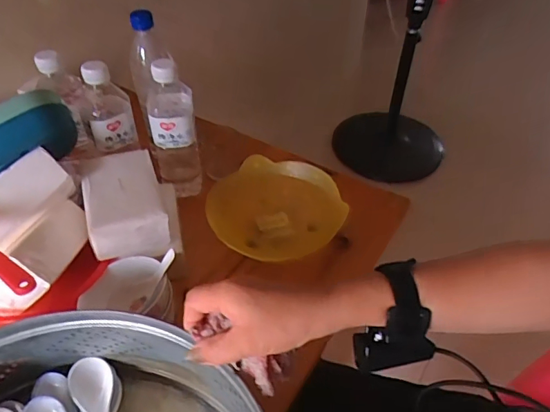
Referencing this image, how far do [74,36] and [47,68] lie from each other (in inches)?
14.18

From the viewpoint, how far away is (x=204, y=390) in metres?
0.476

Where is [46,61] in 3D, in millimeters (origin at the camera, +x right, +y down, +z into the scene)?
(-294, -186, 584)

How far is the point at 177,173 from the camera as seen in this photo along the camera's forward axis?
27.85 inches

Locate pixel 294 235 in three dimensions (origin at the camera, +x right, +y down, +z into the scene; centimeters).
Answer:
(2.8, 4.1, 63.5)

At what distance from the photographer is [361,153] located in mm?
1709

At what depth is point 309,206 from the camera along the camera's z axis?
655 mm

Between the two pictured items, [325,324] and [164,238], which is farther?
[164,238]

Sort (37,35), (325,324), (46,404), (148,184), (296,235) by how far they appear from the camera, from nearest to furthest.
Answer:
(325,324), (46,404), (148,184), (296,235), (37,35)

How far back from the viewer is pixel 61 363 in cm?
48.6

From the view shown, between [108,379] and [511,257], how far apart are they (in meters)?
0.411

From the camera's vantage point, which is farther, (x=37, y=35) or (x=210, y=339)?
(x=37, y=35)

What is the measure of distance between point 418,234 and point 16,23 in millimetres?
1644

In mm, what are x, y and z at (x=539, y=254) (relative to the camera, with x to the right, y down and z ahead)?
(224, 41, 384)

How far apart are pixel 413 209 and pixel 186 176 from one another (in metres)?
1.386

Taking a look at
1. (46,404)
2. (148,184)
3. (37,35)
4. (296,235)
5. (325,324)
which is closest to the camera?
(325,324)

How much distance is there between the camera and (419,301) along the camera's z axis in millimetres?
380

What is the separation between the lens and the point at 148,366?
493mm

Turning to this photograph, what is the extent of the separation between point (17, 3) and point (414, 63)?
110.4 centimetres

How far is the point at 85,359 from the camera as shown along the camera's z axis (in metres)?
0.485

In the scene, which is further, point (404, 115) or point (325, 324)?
point (404, 115)

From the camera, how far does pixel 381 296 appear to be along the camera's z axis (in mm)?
380

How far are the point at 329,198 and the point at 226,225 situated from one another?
0.153 metres
